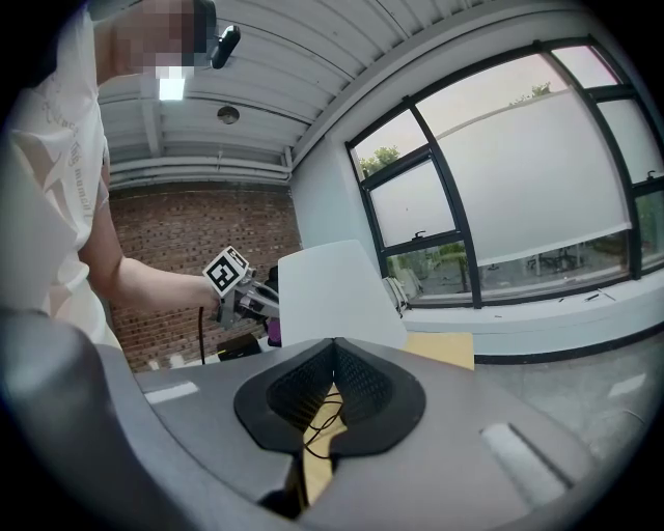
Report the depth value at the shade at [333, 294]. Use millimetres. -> 183
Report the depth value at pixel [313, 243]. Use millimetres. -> 2208
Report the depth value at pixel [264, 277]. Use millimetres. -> 1958
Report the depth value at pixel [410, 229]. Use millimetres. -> 1489
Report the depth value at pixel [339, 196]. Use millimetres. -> 1715
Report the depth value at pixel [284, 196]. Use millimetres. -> 2351
